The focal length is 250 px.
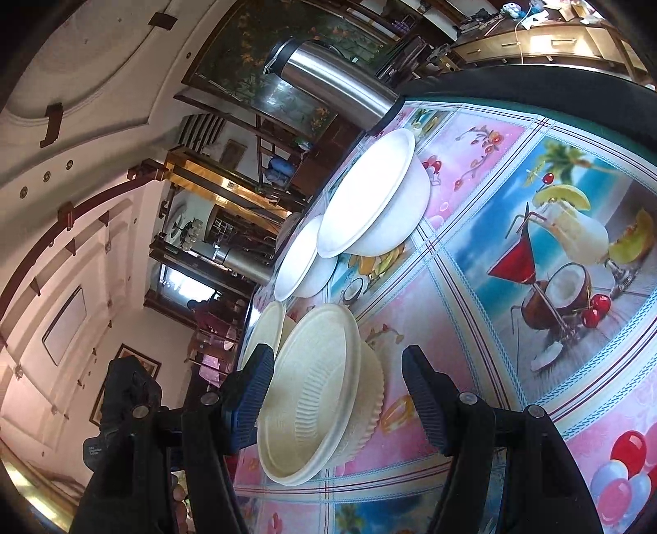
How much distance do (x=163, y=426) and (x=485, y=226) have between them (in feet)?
0.658

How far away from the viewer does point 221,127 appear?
3999 millimetres

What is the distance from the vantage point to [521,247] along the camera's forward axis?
0.382 feet

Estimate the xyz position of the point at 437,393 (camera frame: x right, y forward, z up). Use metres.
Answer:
(0.037, 0.081, -0.040)

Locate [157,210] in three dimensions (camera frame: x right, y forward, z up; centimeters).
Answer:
(-294.9, 330.1, 119.0)

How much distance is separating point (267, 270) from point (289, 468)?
0.679m

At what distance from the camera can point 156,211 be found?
3.274 meters

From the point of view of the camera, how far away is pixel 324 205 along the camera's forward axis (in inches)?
22.69

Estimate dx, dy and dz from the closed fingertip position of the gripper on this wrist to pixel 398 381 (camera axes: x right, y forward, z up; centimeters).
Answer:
(4.2, 3.0, -3.1)

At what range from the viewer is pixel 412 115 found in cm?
35.7

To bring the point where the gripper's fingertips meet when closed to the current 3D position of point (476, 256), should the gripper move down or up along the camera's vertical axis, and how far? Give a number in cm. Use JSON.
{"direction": "up", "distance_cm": 5.3}

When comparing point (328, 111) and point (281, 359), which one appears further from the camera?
point (328, 111)

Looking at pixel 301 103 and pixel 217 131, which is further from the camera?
pixel 217 131

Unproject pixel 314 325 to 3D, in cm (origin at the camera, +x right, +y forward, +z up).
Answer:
(-1.8, 21.9, -3.8)

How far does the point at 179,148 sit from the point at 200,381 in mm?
3967

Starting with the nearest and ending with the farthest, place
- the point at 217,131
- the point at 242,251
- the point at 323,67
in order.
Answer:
the point at 323,67
the point at 242,251
the point at 217,131

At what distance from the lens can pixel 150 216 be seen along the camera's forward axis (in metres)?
3.300

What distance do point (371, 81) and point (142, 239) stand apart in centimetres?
470.0

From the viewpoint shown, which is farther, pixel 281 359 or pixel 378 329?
pixel 281 359

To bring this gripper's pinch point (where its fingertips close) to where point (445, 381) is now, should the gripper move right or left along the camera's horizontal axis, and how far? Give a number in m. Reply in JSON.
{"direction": "right", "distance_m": 0.042}

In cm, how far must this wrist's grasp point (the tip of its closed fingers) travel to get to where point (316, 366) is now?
10.9

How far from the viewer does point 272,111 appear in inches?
108.43

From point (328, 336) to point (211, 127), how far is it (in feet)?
17.841

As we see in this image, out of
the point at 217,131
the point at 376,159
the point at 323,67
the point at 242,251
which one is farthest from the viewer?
the point at 217,131

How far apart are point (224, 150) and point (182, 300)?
10.849 ft

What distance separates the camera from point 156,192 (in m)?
3.064

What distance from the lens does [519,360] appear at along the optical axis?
0.093 metres
